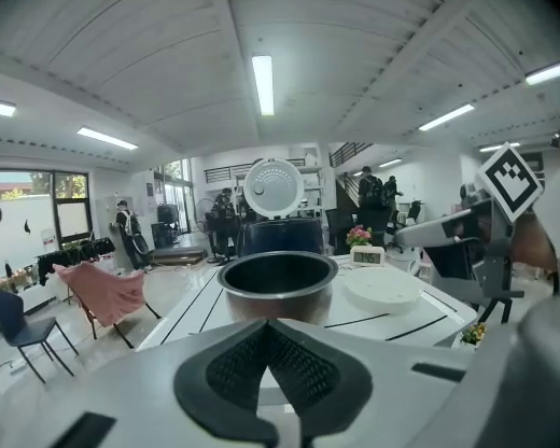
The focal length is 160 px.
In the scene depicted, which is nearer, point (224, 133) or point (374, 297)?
point (374, 297)

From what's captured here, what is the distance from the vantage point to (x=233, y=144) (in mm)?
3615

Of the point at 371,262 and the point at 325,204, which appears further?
the point at 325,204

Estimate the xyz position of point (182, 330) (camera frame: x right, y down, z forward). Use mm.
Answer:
(-226, 244, 294)

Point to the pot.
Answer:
(278,282)

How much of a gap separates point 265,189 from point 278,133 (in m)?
3.57

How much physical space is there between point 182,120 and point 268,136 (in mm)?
1918

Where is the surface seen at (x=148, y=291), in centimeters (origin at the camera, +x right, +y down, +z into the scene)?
(-214.6, 105.8, 204.1)

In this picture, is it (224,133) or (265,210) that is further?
(224,133)

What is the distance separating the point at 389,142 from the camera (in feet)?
12.89

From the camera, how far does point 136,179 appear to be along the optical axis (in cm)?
356.7

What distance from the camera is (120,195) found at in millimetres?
3013

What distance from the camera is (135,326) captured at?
116.3 cm

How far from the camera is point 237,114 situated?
267.6cm

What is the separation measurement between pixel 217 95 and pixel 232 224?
2.06m

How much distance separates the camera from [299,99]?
2471 mm

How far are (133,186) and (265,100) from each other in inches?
161.01

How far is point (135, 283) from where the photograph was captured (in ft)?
3.76
